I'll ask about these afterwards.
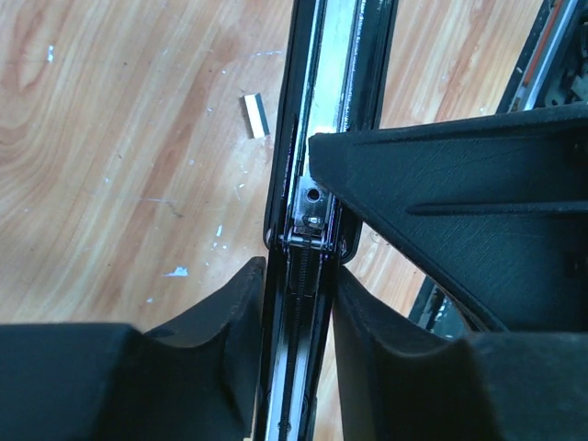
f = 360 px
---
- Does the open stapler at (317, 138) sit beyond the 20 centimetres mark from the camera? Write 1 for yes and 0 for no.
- 0
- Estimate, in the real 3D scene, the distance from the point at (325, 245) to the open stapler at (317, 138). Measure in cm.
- About 3.4 centimetres apart.
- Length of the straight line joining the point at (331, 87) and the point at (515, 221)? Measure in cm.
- Approximately 6.8 centimetres.
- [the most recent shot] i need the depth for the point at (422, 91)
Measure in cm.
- It's 33.1 centimetres away.
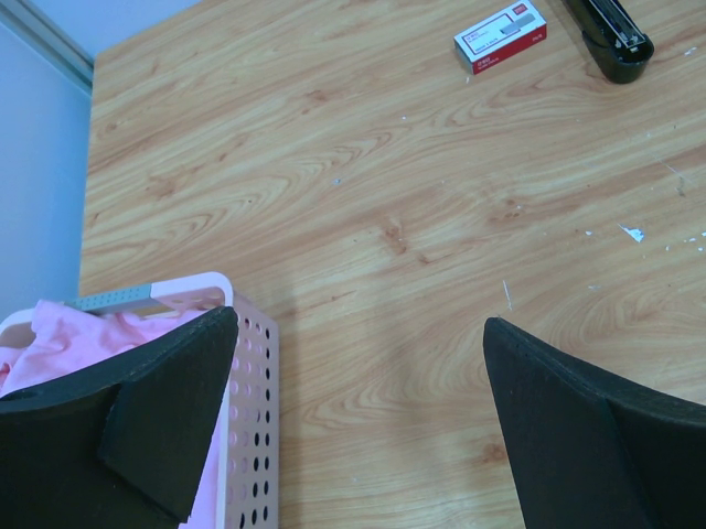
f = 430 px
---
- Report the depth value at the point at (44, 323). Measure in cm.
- It's 29.7 centimetres away.
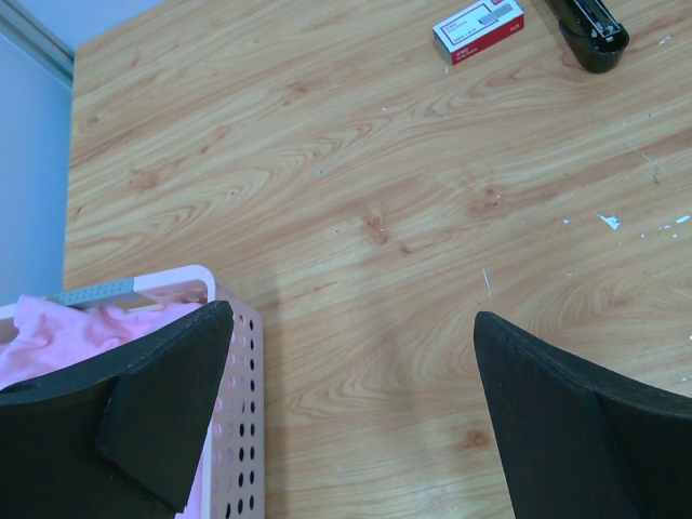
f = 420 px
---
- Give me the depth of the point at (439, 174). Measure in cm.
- 34.2 centimetres or so.
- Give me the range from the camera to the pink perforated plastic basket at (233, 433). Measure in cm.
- It's about 26.4 centimetres away.
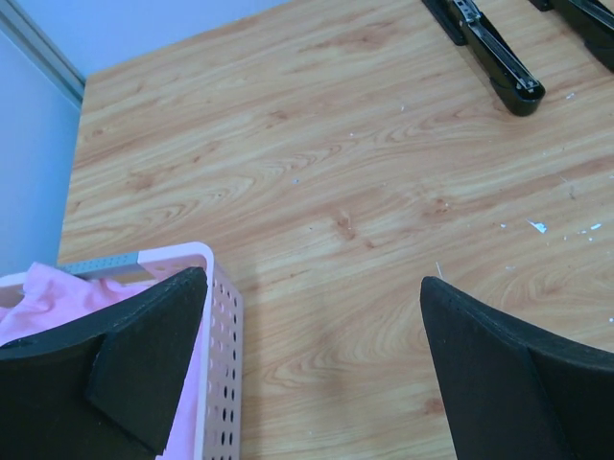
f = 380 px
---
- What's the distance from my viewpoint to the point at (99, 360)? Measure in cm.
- That's 7.9 centimetres.
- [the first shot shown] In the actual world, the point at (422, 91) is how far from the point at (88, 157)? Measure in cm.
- Straight line: 28.1 centimetres.
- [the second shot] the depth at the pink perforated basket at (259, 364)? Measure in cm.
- I'd say 30.2 centimetres.
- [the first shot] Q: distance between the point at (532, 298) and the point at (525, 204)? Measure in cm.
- It's about 2.5 centimetres.
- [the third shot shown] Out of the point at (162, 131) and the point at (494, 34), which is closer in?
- The nearer one is the point at (494, 34).
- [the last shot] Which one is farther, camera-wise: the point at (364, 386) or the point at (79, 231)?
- That would be the point at (79, 231).
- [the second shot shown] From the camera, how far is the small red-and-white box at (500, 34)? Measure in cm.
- The depth is 36.6 centimetres.
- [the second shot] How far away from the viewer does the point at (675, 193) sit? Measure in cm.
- I'd estimate 29.2 centimetres.
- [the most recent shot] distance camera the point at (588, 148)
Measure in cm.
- Approximately 34.2 centimetres.
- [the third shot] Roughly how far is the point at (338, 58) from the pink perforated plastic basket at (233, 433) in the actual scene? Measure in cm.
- About 35.2 centimetres.
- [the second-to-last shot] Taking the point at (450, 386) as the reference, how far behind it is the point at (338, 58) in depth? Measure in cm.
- by 13.3 centimetres
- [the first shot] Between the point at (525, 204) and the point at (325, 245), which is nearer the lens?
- It looks like the point at (525, 204) is nearer.
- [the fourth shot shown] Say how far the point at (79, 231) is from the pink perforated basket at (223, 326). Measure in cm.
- About 27.1 centimetres apart.
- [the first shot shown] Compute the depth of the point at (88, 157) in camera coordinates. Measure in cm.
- 23.1 centimetres, roughly.
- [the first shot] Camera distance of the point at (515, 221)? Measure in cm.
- Around 9.6 centimetres.
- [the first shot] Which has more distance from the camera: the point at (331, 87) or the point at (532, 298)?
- The point at (331, 87) is deeper.
